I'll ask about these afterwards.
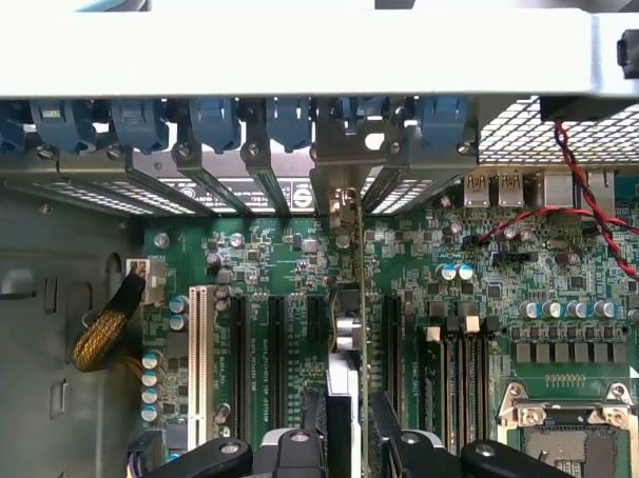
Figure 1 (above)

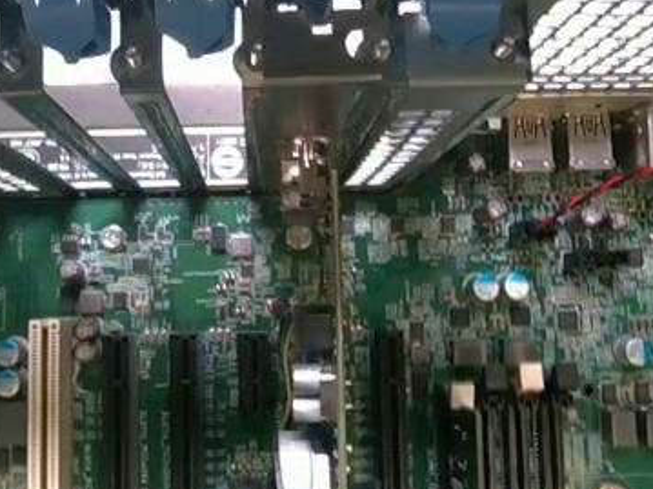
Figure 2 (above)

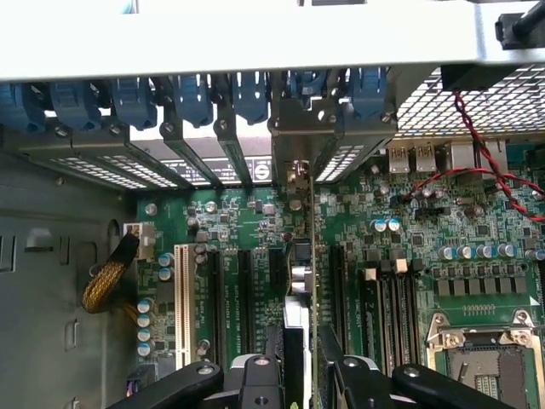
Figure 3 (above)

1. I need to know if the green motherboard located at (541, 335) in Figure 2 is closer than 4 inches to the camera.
No.
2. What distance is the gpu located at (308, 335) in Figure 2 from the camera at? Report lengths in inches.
6.5
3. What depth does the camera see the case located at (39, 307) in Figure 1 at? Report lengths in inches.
6.0
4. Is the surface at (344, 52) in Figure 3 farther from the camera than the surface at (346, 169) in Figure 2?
No.
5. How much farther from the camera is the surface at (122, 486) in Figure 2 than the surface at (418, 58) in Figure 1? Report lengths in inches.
5.2
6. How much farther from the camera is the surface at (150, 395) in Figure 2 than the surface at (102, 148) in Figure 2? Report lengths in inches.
2.1
